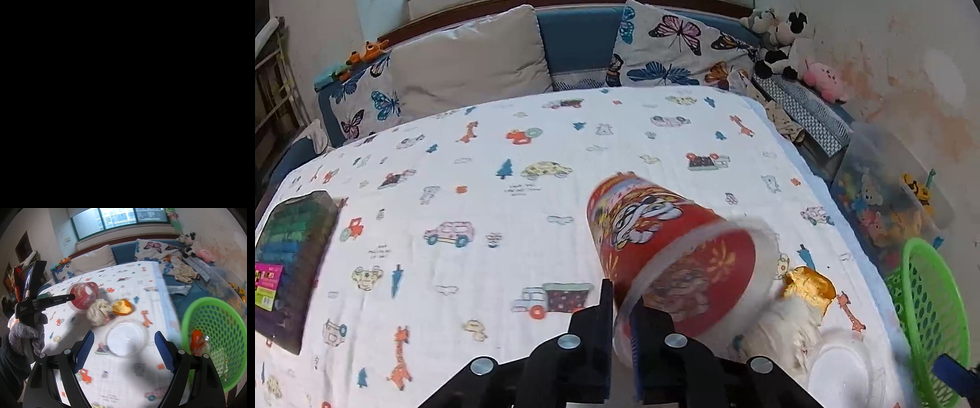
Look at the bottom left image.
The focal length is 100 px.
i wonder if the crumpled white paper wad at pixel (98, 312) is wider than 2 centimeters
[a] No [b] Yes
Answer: [b] Yes
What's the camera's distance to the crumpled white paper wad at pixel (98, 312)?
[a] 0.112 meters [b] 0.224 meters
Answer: [b] 0.224 meters
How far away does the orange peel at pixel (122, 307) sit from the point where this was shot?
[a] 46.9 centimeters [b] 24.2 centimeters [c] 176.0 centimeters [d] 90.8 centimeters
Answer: [b] 24.2 centimeters
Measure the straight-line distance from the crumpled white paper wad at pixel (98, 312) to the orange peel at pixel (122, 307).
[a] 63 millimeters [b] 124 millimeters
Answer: [a] 63 millimeters
